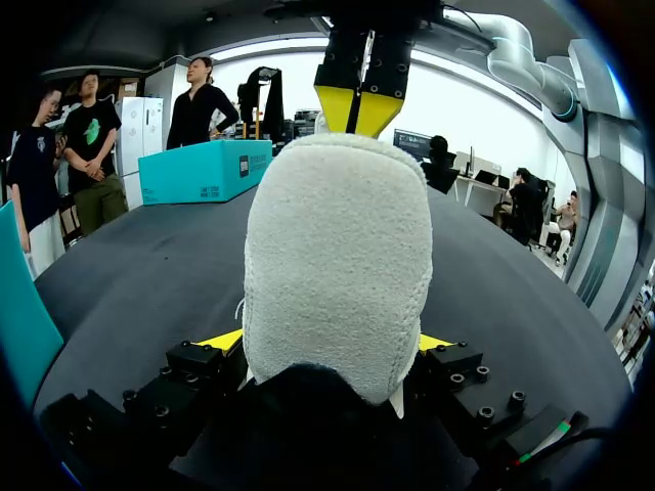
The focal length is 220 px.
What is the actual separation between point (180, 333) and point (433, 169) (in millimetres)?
2072

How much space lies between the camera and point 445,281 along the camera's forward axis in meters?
0.207

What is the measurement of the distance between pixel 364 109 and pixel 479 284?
0.222 metres

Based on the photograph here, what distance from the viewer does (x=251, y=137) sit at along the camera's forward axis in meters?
2.354

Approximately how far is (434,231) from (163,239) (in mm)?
442

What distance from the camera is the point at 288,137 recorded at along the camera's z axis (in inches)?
95.06

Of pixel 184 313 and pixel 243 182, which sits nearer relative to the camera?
pixel 184 313

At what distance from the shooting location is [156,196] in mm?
430

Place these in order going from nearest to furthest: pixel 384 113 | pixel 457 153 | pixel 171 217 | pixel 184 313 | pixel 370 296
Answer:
pixel 370 296 < pixel 384 113 < pixel 184 313 < pixel 171 217 < pixel 457 153

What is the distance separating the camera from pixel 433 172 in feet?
5.637

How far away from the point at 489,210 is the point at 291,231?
4110 mm

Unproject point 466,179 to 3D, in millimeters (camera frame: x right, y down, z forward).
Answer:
(1975, -1000, 2463)

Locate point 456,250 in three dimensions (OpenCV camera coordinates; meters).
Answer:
(0.195, -0.001, 0.280)

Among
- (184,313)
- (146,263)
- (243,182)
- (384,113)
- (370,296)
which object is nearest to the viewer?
(370,296)

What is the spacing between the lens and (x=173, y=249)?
236 millimetres

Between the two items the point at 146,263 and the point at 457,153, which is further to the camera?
the point at 457,153

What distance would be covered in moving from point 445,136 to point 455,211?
305.1 centimetres

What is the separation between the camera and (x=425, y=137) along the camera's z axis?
262.3cm

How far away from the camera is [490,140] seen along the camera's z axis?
8.084ft

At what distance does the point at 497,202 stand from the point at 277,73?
3835 millimetres

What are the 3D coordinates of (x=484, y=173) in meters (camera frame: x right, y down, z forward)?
(2.293, -1.115, 2.359)

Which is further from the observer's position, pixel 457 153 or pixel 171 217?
pixel 457 153

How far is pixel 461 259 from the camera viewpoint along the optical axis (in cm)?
25.4
